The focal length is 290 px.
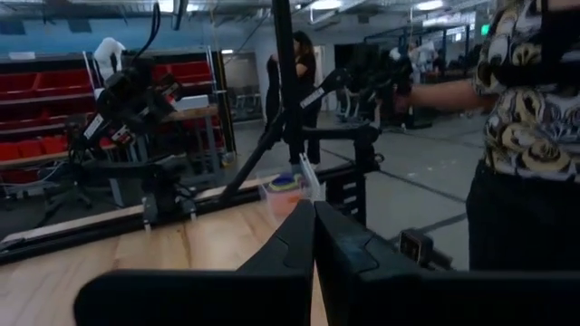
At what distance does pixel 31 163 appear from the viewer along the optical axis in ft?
8.052

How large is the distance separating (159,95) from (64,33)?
183.72 inches

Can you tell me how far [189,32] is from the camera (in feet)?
15.162

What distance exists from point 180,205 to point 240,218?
173 millimetres

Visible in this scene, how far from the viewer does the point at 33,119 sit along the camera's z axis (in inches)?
136.15

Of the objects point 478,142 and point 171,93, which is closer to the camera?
point 171,93

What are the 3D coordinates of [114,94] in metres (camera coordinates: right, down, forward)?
(-0.359, -0.144, 0.589)

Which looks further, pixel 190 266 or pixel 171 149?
pixel 171 149

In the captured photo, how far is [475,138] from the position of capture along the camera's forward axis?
177.51 inches

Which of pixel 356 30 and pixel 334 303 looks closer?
pixel 334 303

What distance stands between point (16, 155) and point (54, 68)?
1.731m

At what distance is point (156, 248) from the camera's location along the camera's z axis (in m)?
0.618

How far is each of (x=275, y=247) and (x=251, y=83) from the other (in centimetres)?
519.8

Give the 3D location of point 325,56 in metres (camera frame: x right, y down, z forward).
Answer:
(0.577, -1.875, 5.018)

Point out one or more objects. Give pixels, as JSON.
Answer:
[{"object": "person", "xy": [530, 136]}]

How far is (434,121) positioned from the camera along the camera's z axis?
565.2 centimetres

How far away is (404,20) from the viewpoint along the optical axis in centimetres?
498.6

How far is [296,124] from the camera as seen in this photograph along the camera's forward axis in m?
0.807
